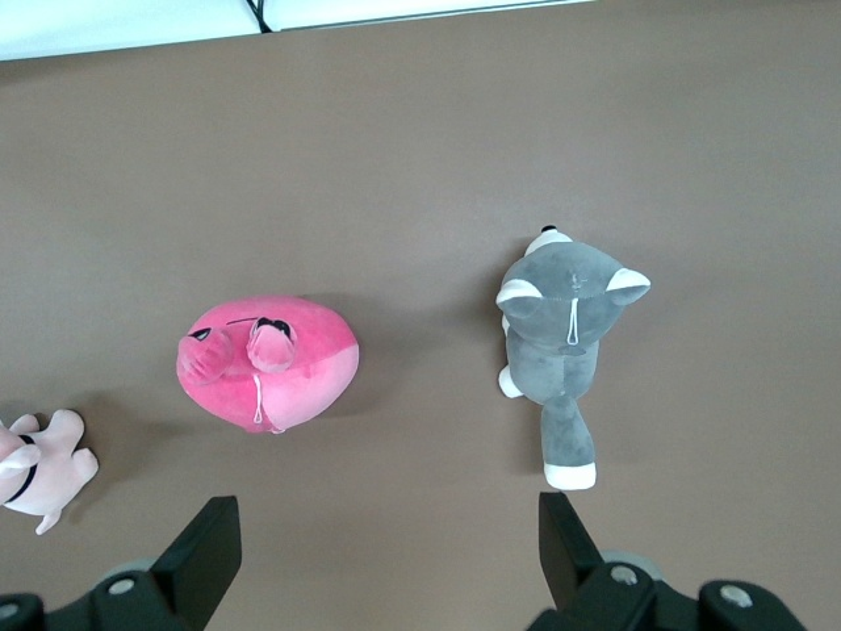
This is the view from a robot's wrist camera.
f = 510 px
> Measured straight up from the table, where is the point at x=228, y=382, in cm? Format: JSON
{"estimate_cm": 14.8}
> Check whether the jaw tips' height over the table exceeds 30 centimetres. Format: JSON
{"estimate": true}
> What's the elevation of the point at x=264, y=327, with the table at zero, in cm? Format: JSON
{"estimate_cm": 18.6}
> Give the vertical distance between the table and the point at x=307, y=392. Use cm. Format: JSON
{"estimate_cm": 12.1}
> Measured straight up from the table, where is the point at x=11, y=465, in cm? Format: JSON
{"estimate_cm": 14.7}
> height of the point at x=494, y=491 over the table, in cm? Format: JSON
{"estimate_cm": 0.0}
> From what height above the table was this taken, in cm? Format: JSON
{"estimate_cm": 62.1}
